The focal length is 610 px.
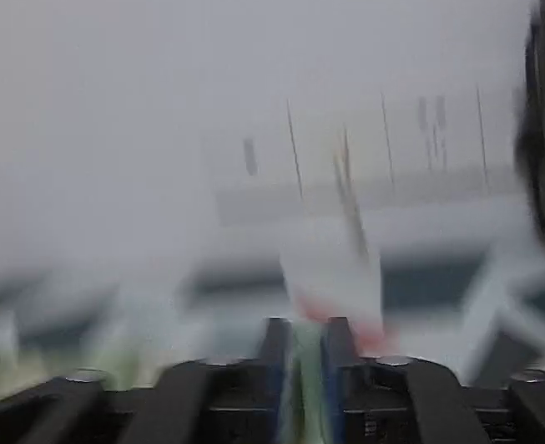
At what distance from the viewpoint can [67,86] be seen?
0.60 meters

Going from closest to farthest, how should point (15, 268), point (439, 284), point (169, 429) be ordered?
1. point (169, 429)
2. point (439, 284)
3. point (15, 268)

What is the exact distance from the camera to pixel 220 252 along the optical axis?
25.21 inches

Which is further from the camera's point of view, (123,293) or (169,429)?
(123,293)

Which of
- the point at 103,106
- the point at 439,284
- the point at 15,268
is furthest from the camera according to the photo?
the point at 15,268

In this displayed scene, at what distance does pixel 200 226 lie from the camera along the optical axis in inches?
24.96

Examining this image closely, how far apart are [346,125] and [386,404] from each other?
0.49m

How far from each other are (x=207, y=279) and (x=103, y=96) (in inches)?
8.33

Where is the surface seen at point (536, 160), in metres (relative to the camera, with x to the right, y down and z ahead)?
(0.240, -0.054, 0.530)

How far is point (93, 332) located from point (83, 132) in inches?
8.02

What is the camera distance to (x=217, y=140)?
59.8 cm

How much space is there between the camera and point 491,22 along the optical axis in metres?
0.51

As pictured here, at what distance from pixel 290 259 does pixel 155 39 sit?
0.25 m

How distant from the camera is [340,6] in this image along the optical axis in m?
0.53

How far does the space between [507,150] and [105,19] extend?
404 mm

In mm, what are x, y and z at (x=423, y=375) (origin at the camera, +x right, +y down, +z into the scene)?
(24, 25, 95)

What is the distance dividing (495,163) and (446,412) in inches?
20.15

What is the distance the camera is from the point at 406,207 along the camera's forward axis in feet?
1.92

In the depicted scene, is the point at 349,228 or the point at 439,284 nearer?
the point at 439,284

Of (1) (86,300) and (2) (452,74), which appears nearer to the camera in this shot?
(2) (452,74)

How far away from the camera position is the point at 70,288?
2.183 ft

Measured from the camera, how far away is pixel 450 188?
0.57 m

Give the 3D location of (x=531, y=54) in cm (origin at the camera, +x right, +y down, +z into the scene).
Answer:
(21.4, -13.7, 47.2)
